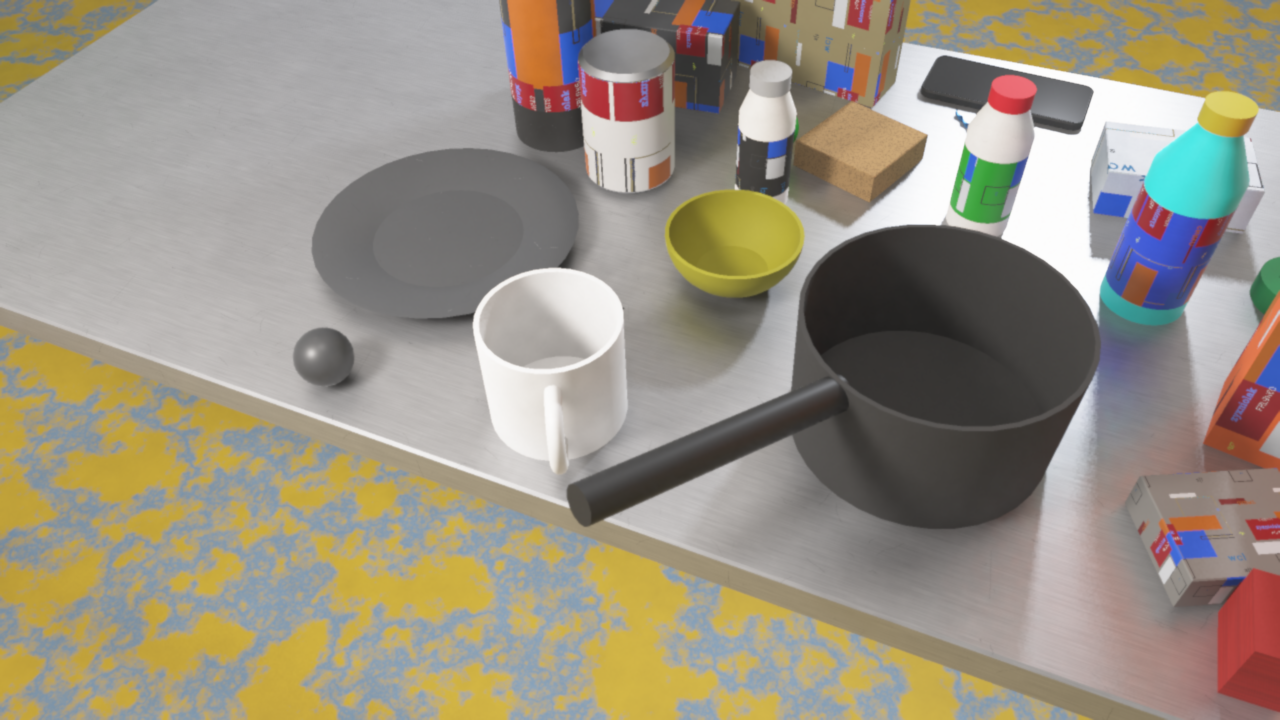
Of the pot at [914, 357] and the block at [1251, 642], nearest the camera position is the block.
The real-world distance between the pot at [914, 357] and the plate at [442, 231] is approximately 37 centimeters.
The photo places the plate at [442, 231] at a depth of 78 centimeters.
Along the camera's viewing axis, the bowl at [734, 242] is 76 centimeters out.
